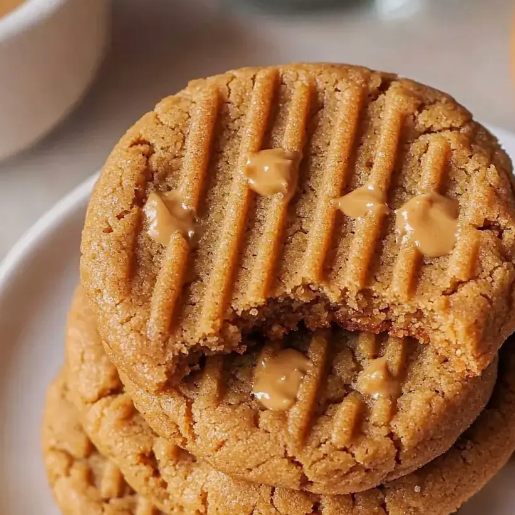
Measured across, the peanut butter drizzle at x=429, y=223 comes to 1 cm.
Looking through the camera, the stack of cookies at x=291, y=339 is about 21 cm away.
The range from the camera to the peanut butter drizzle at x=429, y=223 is 20 cm.
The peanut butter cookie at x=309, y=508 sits 21 cm from the camera.
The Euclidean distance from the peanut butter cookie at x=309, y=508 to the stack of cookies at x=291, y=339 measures 3 cm.
